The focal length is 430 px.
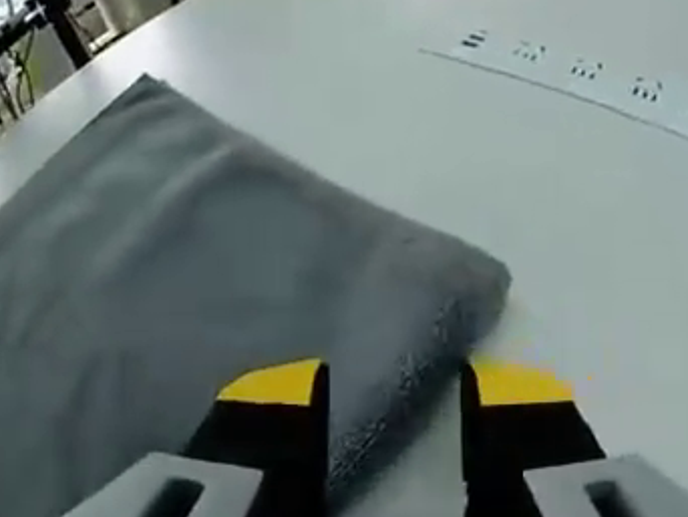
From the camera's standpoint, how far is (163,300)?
0.19 meters

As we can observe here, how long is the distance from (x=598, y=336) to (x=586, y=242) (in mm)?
42

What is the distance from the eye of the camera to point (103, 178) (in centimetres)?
27.1

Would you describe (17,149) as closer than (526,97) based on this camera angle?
No

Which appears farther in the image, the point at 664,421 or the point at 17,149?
the point at 17,149

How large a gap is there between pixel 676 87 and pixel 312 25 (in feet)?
0.97

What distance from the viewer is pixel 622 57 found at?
209 millimetres

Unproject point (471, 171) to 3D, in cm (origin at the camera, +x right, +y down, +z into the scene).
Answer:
(6.0, -4.0, 19.0)

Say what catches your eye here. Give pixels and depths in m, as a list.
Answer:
- towel [163, 288]: 0.193 m

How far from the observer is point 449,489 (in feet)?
0.39

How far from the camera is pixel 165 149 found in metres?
0.27

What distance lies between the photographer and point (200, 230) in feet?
0.69

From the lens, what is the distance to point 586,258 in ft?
0.49

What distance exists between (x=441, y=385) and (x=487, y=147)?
12.0 centimetres

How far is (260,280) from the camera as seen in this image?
18.2cm

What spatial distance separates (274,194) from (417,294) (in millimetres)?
95

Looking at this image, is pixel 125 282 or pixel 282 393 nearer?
pixel 282 393

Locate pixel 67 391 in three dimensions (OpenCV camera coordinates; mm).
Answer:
(-135, 72, 171)
